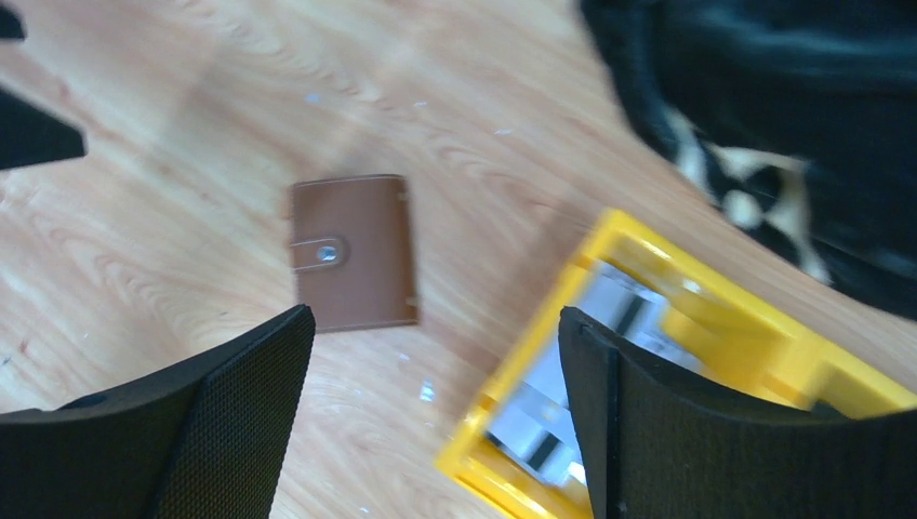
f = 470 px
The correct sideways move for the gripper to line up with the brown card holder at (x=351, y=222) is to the left.
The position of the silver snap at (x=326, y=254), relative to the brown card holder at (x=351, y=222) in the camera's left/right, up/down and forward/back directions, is 1.6 cm left, 2.2 cm down and 0.5 cm back.
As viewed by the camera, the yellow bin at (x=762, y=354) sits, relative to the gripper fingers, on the right.
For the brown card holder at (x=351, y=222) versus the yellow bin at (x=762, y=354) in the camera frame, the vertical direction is up.
